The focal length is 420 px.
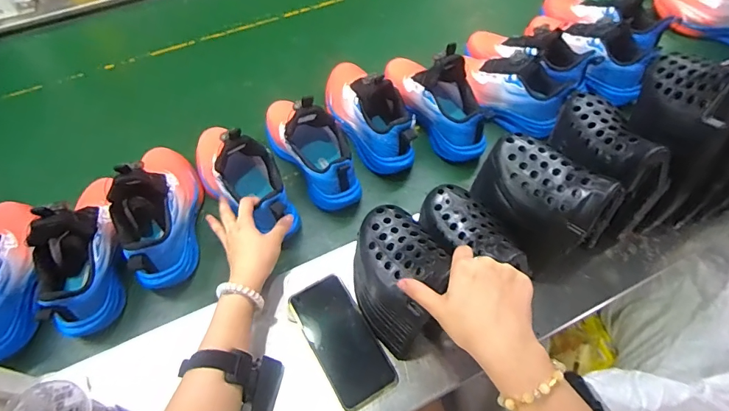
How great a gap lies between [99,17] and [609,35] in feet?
3.59

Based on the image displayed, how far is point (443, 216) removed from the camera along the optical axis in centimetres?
49.8

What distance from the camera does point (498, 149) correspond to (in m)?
0.54

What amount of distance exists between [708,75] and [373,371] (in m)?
0.53

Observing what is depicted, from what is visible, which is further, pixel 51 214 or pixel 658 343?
pixel 658 343

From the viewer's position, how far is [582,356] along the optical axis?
718mm

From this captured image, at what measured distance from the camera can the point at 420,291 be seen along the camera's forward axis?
1.359 feet

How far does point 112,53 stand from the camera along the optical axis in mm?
1011

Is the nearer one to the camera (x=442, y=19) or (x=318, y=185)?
(x=318, y=185)

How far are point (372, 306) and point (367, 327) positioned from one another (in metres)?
0.04

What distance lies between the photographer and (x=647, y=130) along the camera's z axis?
53.6 cm

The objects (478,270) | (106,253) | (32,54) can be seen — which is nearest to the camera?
(478,270)

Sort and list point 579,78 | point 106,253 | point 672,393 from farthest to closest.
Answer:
point 579,78
point 106,253
point 672,393

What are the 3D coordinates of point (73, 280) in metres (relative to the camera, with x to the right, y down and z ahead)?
(-0.404, 0.104, 0.576)

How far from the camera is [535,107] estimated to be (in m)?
0.70

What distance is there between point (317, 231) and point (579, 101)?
41.3 centimetres

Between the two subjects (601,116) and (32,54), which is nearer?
(601,116)

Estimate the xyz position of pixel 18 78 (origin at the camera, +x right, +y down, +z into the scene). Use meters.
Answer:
(-0.780, -0.285, 0.947)

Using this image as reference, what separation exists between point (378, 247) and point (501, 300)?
0.509ft

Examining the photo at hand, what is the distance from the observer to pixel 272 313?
1.839ft

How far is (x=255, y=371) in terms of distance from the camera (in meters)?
0.47

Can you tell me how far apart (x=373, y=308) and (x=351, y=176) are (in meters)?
0.21

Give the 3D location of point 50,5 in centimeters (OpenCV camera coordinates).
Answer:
(-72.2, -45.9, 97.3)
